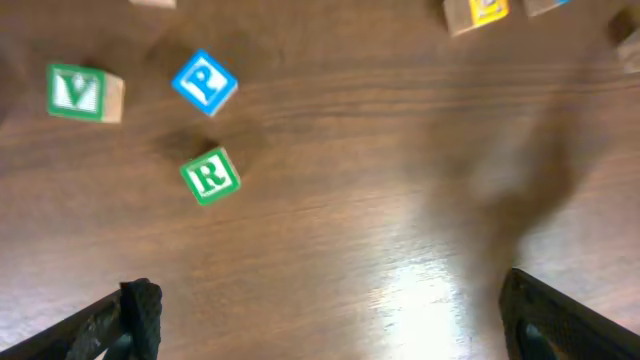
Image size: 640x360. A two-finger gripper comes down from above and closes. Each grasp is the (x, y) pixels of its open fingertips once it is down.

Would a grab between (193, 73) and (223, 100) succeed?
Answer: No

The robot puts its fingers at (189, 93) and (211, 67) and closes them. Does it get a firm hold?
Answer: No

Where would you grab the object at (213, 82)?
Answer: [[176, 60], [239, 112]]

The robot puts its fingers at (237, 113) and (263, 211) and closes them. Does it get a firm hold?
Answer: No

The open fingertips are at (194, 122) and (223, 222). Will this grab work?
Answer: Yes

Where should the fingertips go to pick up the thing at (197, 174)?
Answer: [[180, 189], [246, 155]]

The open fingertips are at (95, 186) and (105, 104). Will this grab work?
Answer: No

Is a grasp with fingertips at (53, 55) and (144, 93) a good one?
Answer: Yes

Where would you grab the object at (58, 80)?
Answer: [[88, 138], [94, 51]]

